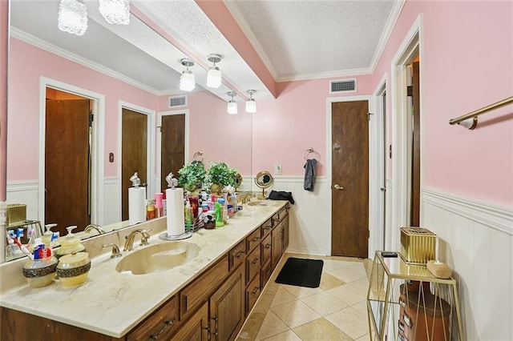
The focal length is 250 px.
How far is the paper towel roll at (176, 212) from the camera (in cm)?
170.1
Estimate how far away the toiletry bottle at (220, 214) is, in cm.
211.4
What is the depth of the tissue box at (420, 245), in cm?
122.2
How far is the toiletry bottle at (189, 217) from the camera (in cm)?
191.5
